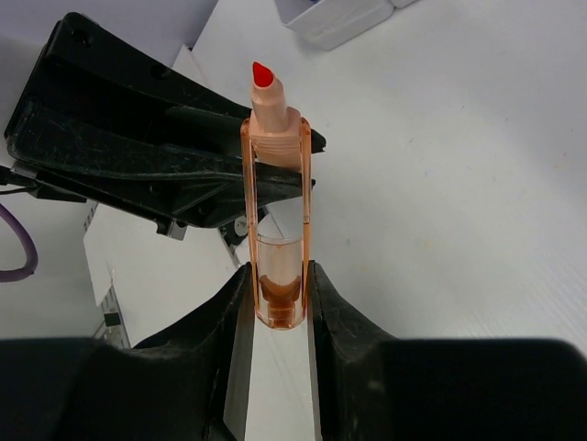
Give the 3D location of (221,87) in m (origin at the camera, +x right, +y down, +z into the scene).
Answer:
(-0.115, -0.212, 0.565)

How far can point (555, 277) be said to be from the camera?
263 millimetres

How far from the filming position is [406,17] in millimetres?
354

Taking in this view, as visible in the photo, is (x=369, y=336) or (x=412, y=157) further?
(x=412, y=157)

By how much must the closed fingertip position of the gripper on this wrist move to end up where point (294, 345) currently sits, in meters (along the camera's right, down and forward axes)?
(0.005, 0.128, 0.287)

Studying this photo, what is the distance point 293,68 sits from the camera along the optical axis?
0.458m

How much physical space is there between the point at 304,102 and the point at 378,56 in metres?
0.104

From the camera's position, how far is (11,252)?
0.827 m

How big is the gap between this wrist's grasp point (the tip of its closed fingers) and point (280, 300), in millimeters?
12

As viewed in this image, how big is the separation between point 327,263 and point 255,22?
0.360 meters

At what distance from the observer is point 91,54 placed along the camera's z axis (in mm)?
156

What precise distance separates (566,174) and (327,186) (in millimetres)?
221

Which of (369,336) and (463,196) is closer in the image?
(369,336)

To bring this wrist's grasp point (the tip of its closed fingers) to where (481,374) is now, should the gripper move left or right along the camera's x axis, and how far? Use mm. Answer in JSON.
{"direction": "right", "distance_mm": 22}

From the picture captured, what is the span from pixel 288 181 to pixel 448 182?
223mm

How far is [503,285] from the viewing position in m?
0.287

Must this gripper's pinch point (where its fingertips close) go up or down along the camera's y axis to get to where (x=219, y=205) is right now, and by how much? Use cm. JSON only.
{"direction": "up", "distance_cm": 2.9}

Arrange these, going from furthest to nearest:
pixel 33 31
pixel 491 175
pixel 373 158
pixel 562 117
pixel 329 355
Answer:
1. pixel 33 31
2. pixel 373 158
3. pixel 491 175
4. pixel 562 117
5. pixel 329 355

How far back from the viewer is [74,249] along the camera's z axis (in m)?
0.943

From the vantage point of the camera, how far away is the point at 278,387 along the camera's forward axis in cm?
45.4

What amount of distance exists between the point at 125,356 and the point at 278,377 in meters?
0.450

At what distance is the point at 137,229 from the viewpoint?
75.2 cm

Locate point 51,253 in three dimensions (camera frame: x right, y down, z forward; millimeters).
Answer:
(-615, 75, 906)

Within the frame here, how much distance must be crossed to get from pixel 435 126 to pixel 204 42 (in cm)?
45.0

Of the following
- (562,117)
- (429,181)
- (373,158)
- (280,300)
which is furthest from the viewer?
(373,158)

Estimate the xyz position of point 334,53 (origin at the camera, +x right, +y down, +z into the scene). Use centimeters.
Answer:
(4.5, -19.5, 41.5)
